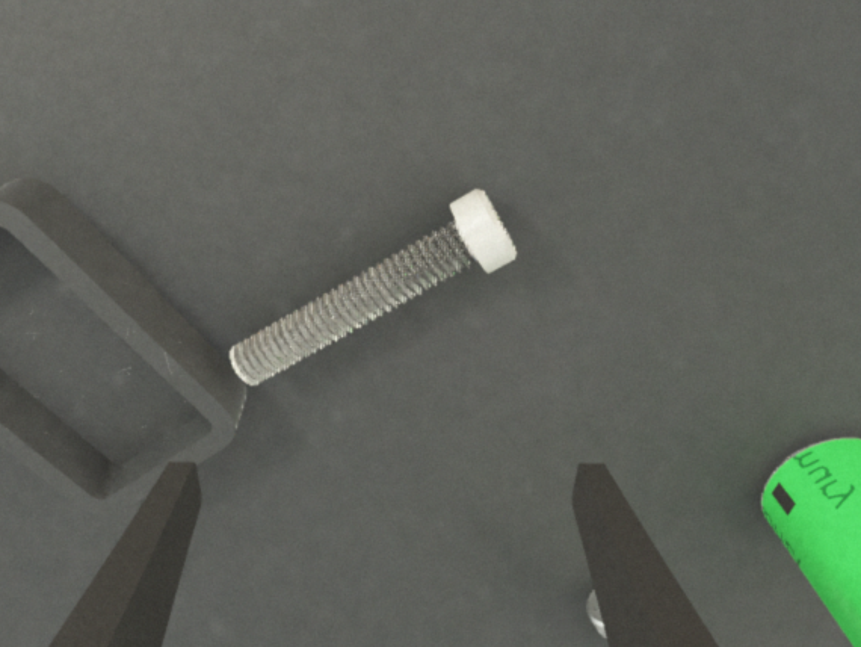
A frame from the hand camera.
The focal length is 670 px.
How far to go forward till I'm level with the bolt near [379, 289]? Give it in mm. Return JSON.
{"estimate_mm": 63}
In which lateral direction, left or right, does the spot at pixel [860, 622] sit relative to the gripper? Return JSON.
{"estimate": "right"}
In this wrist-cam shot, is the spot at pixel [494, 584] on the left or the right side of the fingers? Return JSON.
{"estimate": "right"}
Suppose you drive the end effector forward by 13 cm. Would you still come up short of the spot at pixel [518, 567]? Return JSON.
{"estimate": false}
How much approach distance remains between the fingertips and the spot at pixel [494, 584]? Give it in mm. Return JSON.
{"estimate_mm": 77}
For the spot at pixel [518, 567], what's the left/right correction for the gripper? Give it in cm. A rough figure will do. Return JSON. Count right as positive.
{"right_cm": 6}
